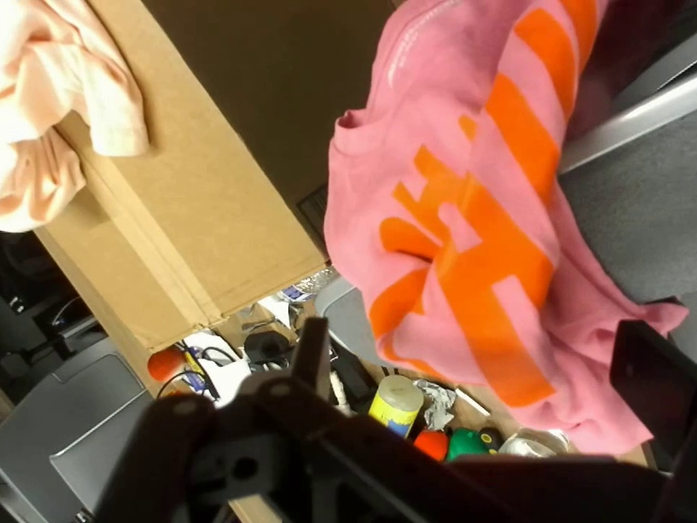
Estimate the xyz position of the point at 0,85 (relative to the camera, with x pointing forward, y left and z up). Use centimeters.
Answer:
(38.2, 24.1, 12.2)

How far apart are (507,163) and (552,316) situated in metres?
0.061

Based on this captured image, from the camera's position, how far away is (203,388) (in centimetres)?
121.4

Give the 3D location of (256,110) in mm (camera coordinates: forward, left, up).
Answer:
(367, 62, 103)

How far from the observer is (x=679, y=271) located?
0.162 metres

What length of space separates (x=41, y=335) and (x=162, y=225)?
2602 millimetres

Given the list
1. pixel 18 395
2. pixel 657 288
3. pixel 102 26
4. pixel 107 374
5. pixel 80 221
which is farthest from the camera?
pixel 18 395

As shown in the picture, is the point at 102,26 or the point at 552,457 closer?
the point at 552,457

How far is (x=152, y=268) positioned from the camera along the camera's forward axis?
1.668 ft

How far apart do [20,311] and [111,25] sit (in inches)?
101.22

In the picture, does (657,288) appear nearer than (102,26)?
Yes

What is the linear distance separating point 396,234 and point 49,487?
1856 mm

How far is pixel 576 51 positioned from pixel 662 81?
0.032 metres

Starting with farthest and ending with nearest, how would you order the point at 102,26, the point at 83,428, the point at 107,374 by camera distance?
the point at 107,374
the point at 83,428
the point at 102,26

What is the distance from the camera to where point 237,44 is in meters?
0.374

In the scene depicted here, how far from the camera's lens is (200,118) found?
0.361 m

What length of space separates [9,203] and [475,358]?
472 mm

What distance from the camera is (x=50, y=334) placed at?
2.644 m

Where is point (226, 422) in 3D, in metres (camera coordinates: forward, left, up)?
(0.112, 0.025, -0.034)

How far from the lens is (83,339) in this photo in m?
2.277

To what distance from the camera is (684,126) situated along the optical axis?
0.460 feet

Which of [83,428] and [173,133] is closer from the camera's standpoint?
[173,133]

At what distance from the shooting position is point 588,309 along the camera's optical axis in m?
0.172
